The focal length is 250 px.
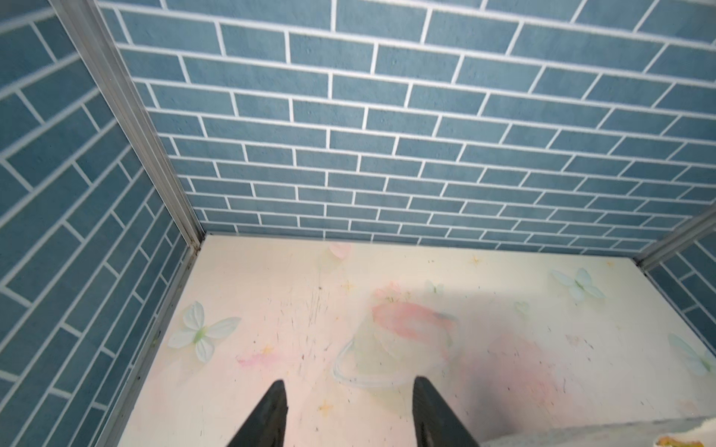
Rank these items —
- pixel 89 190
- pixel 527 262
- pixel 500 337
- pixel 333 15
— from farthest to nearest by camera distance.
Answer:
pixel 527 262 > pixel 500 337 > pixel 89 190 > pixel 333 15

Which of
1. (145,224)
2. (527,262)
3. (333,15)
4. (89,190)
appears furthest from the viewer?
(527,262)

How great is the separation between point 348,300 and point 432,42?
430 mm

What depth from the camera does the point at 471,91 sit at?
0.396 meters

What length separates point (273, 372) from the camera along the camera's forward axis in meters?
0.430

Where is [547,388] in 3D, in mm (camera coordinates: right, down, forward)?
(365, 246, 456)

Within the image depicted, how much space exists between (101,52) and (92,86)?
45 millimetres

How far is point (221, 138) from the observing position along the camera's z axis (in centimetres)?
45.6

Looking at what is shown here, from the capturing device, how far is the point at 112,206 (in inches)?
15.50

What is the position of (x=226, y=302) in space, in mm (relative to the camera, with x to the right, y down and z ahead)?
(-241, 108, 497)

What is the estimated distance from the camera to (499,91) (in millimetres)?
398

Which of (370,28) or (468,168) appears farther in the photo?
(468,168)

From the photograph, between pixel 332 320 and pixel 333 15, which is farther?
pixel 332 320

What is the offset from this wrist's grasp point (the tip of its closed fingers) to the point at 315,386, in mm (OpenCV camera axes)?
(-54, 173, 328)

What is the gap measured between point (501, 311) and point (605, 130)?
361mm

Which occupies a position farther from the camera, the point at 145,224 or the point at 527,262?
the point at 527,262

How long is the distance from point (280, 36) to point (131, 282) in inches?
17.68

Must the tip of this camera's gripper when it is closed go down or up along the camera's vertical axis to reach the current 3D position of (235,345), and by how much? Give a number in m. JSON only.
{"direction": "down", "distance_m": 0.118}

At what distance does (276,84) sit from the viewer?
0.390 m

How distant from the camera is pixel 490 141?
457 millimetres

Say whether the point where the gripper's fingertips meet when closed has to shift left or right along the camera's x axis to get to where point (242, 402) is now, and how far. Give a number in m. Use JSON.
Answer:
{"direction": "left", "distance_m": 0.168}

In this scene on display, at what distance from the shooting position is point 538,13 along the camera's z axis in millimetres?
329

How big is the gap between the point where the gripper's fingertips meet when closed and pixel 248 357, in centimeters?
41.0

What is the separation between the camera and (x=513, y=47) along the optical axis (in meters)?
0.355

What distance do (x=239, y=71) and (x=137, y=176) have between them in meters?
0.256

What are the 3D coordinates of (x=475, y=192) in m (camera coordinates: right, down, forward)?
(0.277, -0.106, 0.544)

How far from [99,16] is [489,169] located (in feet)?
2.129
